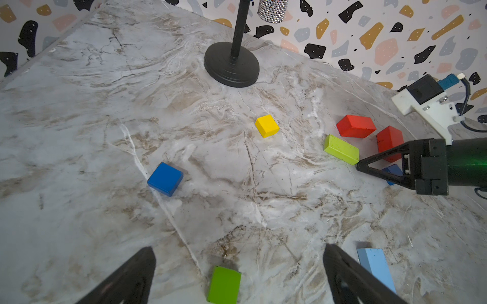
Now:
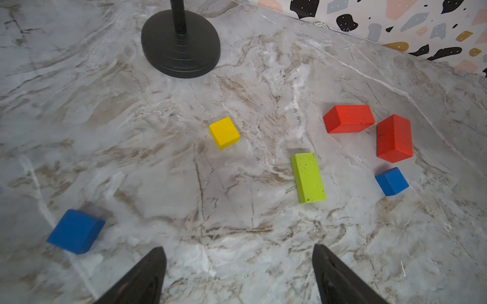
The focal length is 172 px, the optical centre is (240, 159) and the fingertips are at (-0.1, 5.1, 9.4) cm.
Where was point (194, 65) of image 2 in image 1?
[243, 78]
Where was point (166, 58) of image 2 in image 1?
[224, 71]
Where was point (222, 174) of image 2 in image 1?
[266, 155]
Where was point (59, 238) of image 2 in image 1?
[156, 180]
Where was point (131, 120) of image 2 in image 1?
[198, 110]
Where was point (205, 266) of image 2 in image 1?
[258, 218]
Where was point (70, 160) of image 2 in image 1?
[156, 132]
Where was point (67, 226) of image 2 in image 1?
[161, 174]
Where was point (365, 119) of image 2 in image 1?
[369, 126]
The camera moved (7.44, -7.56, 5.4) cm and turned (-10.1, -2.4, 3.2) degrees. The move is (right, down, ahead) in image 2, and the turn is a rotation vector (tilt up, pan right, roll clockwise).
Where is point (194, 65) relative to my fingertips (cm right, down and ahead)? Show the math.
Same point in image 1: (243, 78)
Lens distortion: small
With the camera's turn undone = (243, 78) rotated by (10.1, 2.4, -3.2) degrees = (245, 37)
Parallax in x = 245 − 194 = 51 px
Pixels from centre = 245 − 240 = 5 px
Depth = (focal length × move right − pixels from centre × move ahead) ÷ parallax = (172 × 7.44 − 5 × 5.4) ÷ 51 = (1279.68 − 27) ÷ 51 = 1252.68 ÷ 51 = 24.6 cm
Right of the camera ≈ -6.6 cm
Down from the camera ≈ -12.6 cm
Offset = (right, down, depth) − fingertips = (-6.6, -12.6, 24.6) − (-0.1, 5.1, 9.4) = (-6.5, -17.7, 15.2) cm
Between the fingers? no
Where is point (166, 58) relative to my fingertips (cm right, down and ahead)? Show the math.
Same point in image 1: (224, 71)
Lens distortion: small
With the camera's turn undone = (224, 71) rotated by (10.1, 2.4, -3.2) degrees = (223, 30)
Parallax in x = 223 − 166 = 57 px
Pixels from centre = 223 − 240 = -17 px
Depth = (focal length × move right − pixels from centre × move ahead) ÷ parallax = (172 × 7.44 − (-17) × 5.4) ÷ 57 = (1279.68 − (-91.8)) ÷ 57 = 1371.48 ÷ 57 = 24.1 cm
Right of the camera ≈ -10.4 cm
Down from the camera ≈ -13.3 cm
Offset = (right, down, depth) − fingertips = (-10.4, -13.3, 24.1) − (-0.1, 5.1, 9.4) = (-10.3, -18.4, 14.7) cm
Between the fingers? no
